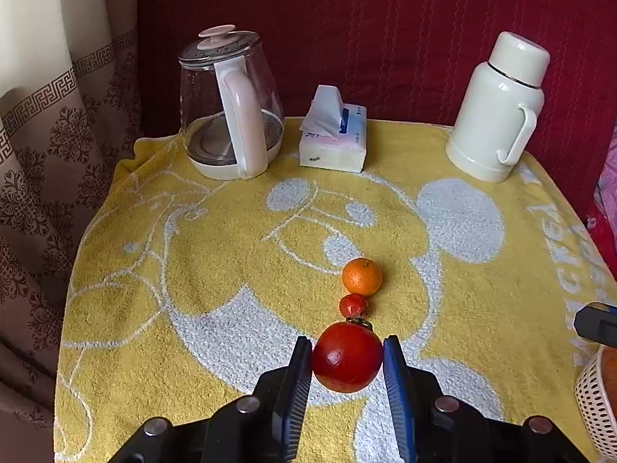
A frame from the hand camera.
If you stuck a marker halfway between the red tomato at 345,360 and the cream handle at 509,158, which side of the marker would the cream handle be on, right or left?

right

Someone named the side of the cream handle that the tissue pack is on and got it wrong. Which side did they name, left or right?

right

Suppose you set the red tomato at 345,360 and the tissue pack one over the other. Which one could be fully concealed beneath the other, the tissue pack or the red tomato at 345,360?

the red tomato

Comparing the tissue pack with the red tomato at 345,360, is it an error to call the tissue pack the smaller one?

yes

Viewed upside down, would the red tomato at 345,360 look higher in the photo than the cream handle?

yes

